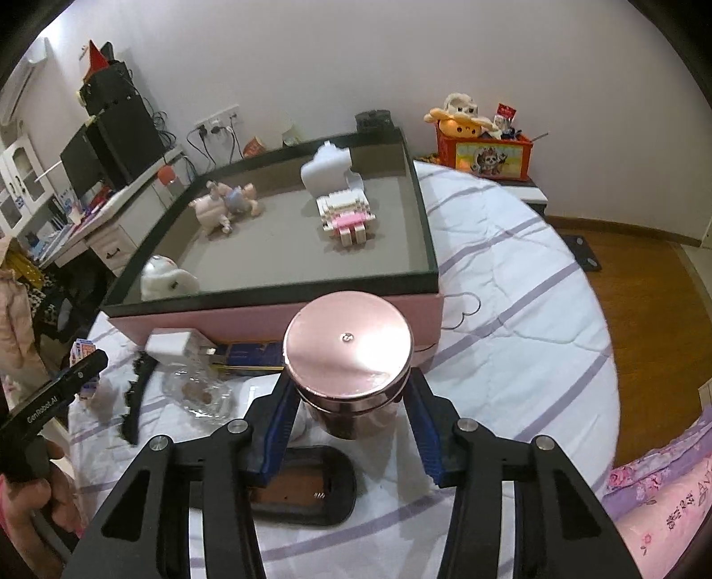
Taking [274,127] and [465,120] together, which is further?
[274,127]

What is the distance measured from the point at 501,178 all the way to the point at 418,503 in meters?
1.01

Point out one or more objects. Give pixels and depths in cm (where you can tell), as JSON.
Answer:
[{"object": "clear glass bottle", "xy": [199, 396]}, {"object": "white charger", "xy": [170, 345], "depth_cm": 15.3}, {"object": "rose-gold round jar", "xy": [349, 361], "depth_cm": 8.8}, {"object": "dark oval case", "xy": [307, 486], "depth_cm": 10.9}, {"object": "black comb", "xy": [134, 401], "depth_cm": 15.7}]

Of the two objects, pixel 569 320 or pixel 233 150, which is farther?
pixel 233 150

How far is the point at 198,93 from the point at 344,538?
1387 mm

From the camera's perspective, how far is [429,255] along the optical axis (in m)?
0.13

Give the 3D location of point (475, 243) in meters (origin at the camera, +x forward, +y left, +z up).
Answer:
(0.206, -0.097, 0.038)

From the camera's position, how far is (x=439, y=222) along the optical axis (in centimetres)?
22.9

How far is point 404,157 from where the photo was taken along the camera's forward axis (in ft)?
0.91

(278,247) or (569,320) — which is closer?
(569,320)

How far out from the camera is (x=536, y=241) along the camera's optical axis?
0.20 meters

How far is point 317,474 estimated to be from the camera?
112 mm

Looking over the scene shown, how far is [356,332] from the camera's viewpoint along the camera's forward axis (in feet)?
0.31

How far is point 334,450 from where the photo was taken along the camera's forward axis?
0.12 m

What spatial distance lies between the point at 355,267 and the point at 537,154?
123.8cm

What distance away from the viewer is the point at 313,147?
0.29 meters

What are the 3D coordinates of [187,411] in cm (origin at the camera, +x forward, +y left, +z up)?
(15.6, 12.1, -8.5)

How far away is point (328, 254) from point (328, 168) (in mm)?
89
